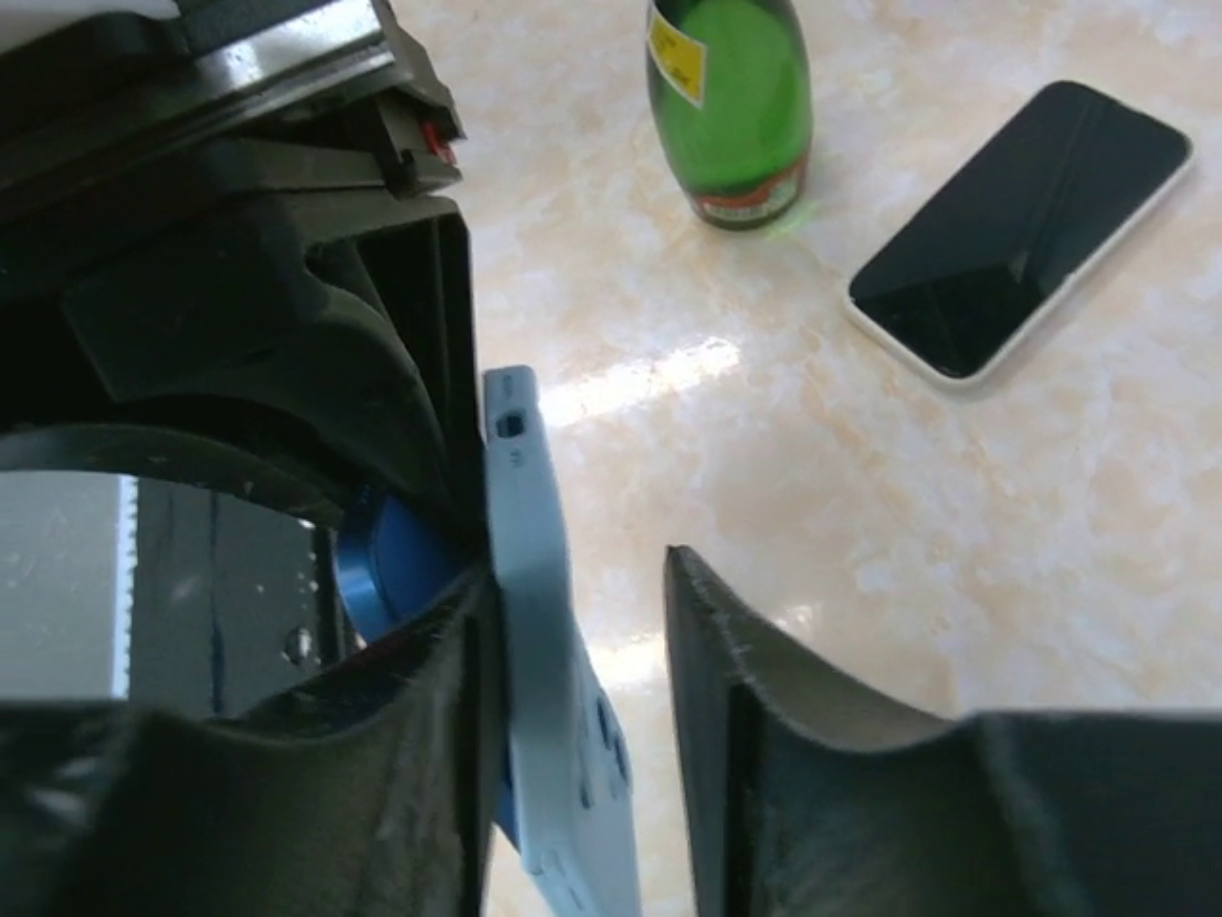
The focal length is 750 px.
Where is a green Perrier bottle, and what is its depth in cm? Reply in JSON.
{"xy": [728, 58], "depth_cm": 27.6}
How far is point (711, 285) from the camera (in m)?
0.373
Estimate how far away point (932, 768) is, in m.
0.037
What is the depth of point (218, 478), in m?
0.118
